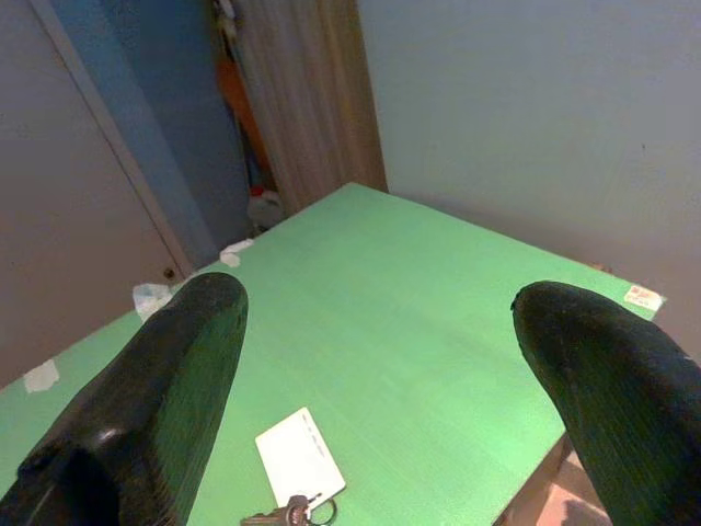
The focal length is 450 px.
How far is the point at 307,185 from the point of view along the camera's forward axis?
1.02 metres

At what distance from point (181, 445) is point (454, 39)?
49.8cm

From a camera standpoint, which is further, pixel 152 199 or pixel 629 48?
pixel 152 199

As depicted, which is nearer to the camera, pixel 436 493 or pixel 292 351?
pixel 436 493

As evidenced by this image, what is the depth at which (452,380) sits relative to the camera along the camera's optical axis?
37.7 centimetres

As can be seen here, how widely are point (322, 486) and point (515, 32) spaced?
0.44m

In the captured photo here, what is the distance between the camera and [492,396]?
35.9 cm

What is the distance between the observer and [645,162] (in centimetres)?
40.5

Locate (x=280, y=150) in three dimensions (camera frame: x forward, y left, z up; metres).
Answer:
(1.009, 0.165, 0.269)

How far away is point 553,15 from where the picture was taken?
0.39m

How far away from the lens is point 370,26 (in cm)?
52.7

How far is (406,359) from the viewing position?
1.325 ft

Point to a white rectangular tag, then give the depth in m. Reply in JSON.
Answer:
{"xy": [299, 458], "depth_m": 0.349}

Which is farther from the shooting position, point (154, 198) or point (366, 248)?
point (154, 198)

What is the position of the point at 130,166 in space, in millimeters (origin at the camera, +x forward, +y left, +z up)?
(1067, 540, 250)

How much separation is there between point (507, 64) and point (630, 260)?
0.793ft

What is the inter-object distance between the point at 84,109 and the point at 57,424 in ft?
3.69

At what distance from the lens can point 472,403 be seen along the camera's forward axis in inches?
14.07
